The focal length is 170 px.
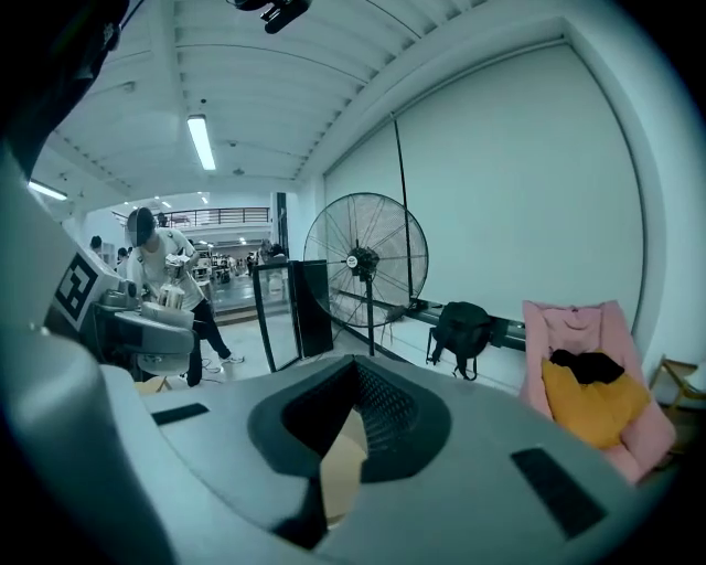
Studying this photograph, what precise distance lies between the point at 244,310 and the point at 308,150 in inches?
127.86

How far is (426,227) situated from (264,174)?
138.82 inches

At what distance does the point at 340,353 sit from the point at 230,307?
265.7cm

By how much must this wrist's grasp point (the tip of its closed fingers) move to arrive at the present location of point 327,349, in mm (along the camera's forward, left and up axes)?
(1747, 335, -784)

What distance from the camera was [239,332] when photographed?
229.0cm

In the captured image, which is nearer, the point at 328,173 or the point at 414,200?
the point at 414,200

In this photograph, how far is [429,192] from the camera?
125.7cm

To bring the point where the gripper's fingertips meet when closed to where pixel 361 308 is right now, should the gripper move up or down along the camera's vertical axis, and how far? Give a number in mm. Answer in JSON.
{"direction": "down", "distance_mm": 140}

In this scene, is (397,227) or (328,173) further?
(328,173)

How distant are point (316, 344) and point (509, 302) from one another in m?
1.821

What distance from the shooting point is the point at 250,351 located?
1.822 metres

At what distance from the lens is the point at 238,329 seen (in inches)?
94.93

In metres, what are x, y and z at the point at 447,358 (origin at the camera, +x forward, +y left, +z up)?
(1.081, -0.677, -0.596)

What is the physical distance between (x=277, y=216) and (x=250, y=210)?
1136 millimetres

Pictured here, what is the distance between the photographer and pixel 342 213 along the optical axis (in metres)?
0.956

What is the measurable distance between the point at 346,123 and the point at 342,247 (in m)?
1.850

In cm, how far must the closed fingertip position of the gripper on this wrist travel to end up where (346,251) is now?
93.9

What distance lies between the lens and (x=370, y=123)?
1502 mm

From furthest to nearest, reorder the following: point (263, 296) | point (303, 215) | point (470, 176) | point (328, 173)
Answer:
1. point (303, 215)
2. point (328, 173)
3. point (263, 296)
4. point (470, 176)

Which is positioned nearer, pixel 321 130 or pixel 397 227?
pixel 397 227

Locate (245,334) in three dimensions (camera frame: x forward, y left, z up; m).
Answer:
(2.241, 1.722, -0.885)

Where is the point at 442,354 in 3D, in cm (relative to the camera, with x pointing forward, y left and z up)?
(111.3, -65.4, -58.0)

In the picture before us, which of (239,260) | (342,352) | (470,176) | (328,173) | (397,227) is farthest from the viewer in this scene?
(239,260)

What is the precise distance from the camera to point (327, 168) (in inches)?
101.78

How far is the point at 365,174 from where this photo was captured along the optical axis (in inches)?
74.50

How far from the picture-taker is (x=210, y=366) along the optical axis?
1410mm

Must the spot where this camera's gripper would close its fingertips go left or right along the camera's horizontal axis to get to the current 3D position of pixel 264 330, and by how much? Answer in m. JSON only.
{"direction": "left", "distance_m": 0.804}
